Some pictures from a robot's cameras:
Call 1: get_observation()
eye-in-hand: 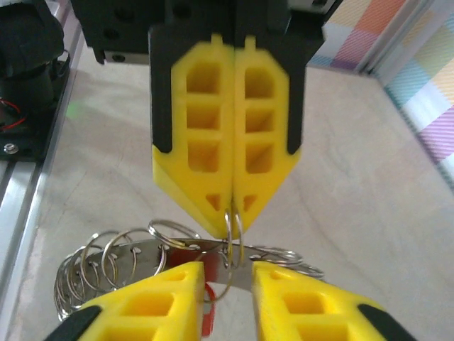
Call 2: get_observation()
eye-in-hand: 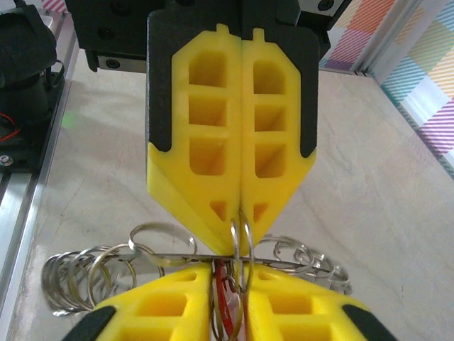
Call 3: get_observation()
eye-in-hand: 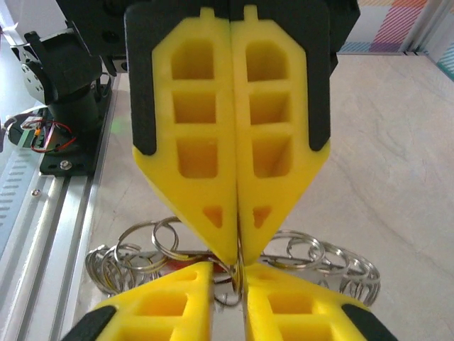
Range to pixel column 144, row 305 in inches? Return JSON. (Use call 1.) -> {"answer_in": 2.8}
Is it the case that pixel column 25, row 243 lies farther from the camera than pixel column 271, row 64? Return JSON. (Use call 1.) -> {"answer": true}
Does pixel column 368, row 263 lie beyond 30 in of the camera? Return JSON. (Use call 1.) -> {"answer": false}
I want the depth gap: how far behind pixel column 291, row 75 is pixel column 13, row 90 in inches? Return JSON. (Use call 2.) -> {"answer_in": 9.6}
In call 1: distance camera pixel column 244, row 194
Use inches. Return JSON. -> {"answer_in": 3.6}
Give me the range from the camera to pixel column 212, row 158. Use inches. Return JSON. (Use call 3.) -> {"answer_in": 2.9}
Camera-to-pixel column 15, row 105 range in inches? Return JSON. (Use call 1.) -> {"answer_in": 14.1}
